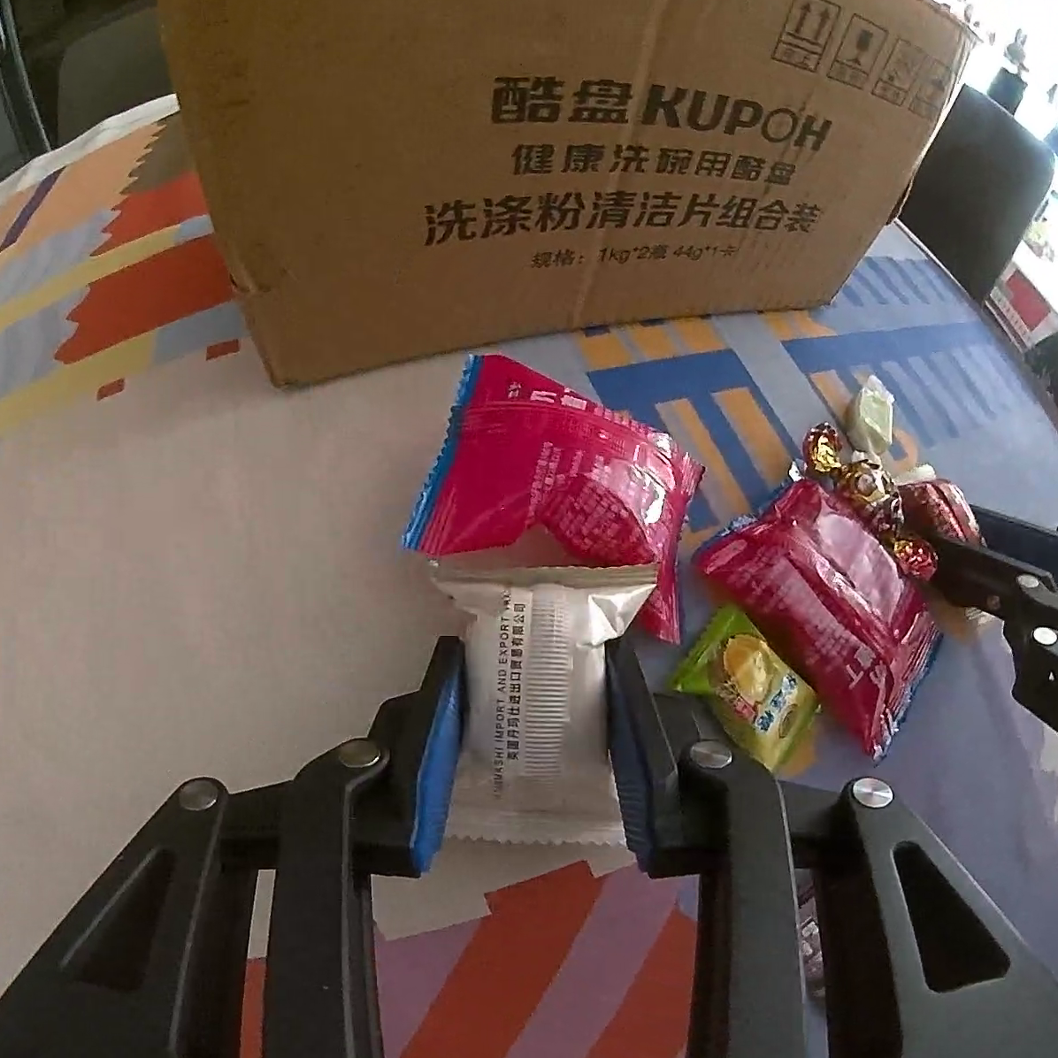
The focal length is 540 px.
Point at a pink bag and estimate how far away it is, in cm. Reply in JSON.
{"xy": [567, 481], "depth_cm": 11.8}
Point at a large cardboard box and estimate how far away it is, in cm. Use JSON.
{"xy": [540, 136], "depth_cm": 10.5}
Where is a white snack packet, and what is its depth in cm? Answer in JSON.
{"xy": [540, 747], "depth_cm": 10.0}
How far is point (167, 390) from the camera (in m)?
0.157
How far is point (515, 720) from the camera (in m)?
0.101
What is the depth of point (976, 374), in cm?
21.1
